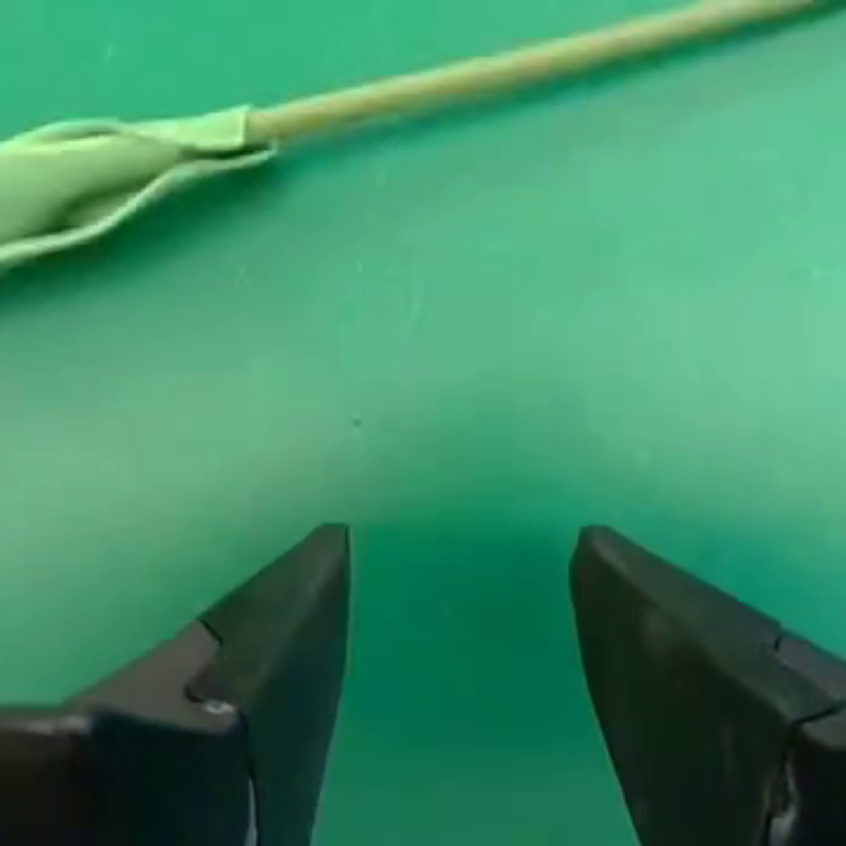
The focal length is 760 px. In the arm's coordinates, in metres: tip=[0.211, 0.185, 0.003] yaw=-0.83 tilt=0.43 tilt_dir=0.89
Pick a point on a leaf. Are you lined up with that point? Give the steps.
Leaf: pixel (12, 191)
Spot straight below the gripper: (438, 560)
Gap right in the picture ≈ -0.064 m
Gap up in the picture ≈ 0.056 m
Picture right, in the arm's axes = (cos(yaw), sin(yaw)) = (cos(-0.83), sin(-0.83)) = (0.675, -0.738)
Picture up, in the arm's axes = (-sin(yaw), cos(yaw)) = (0.738, 0.675)
Move = gap right * picture right + gap up * picture up = -0.064 * (0.675, -0.738) + 0.056 * (0.738, 0.675) = (-0.002, 0.085) m
Target = tip + move = (0.211, 0.185) + (-0.002, 0.085) = (0.209, 0.270) m
Distance to move = sqrt((-0.002)^2 + 0.085^2) = 0.085 m
Lined up (within 0.02 m)? 0.085 >= 0.02, so no
